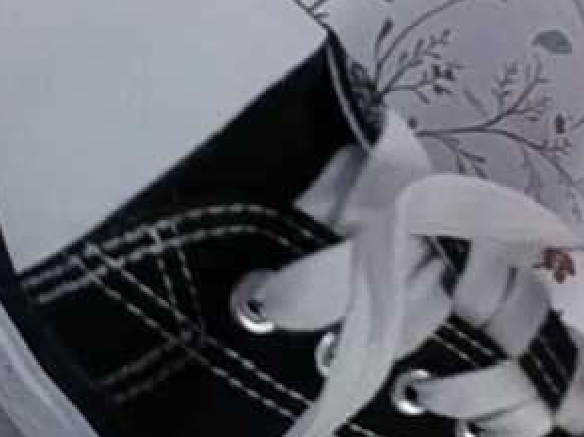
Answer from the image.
Compute the depth of the point at <395, 37> in camera coordinates. Tell me briefly. -> About 0.190 m from the camera.
What depth does the camera see the point at <433, 401> at? Tell me briefly. -> 0.111 m.
Depth order question: does the point at <572, 111> come after the point at <433, 309> going away from the camera? True or false? -> True
camera to the point at <131, 21> distance pls
Tell me briefly. -> About 0.097 m from the camera.
quick q: the point at <228, 246> under 0.17 m from the cam? True or false? -> True
What's the camera's distance to the point at <379, 363>? Answer in a sentence. -> The point at <379, 363> sits about 0.104 m away.
